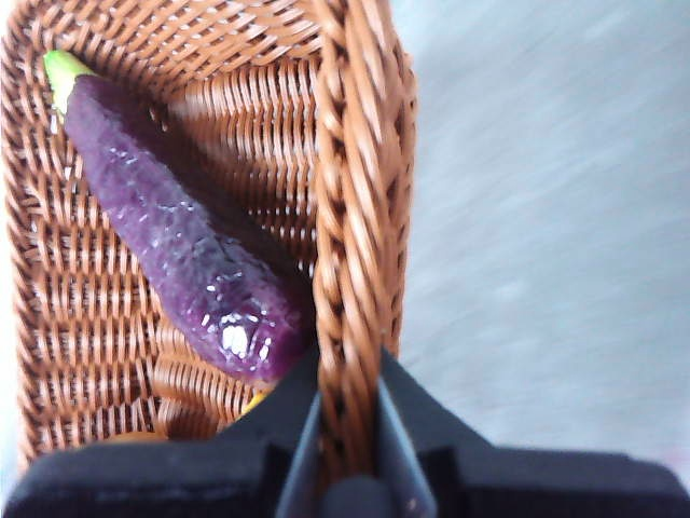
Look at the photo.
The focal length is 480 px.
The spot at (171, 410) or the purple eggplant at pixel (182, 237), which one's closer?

the purple eggplant at pixel (182, 237)

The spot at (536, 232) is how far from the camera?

314 millimeters

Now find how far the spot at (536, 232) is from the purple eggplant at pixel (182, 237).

234 millimeters

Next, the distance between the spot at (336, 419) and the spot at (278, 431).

18 millimeters

